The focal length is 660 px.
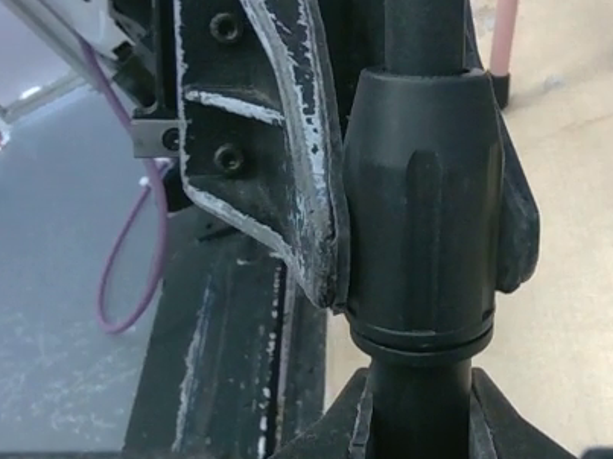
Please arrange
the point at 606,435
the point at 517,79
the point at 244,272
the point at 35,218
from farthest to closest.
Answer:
the point at 35,218 > the point at 244,272 > the point at 517,79 > the point at 606,435

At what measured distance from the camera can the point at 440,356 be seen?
0.320 feet

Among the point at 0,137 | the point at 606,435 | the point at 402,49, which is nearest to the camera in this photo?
the point at 402,49

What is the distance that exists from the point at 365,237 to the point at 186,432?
1.218ft

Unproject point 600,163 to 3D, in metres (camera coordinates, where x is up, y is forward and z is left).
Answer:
(0.040, 0.374, -0.176)

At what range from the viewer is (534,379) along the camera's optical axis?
1.053ft

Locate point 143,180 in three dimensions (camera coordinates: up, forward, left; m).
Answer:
(0.047, 0.663, 0.149)

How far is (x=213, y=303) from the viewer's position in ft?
1.64

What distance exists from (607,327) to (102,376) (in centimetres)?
36.7

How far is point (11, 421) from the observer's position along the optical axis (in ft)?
1.81

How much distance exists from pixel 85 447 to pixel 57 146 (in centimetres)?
46.3

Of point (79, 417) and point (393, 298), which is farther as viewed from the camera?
point (79, 417)

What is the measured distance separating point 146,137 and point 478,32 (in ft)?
1.36

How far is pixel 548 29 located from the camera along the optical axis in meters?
0.47

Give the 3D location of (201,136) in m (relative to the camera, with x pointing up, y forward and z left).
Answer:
(0.020, 0.150, 0.022)

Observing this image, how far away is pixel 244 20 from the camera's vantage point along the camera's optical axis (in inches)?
5.60

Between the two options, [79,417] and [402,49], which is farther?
[79,417]

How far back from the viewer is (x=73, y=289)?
61.9 cm

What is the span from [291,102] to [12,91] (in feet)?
3.24

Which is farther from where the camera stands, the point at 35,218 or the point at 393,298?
the point at 35,218

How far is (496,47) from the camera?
1.402 ft

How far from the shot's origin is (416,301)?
0.10 m

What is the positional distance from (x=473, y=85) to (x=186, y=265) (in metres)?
0.47
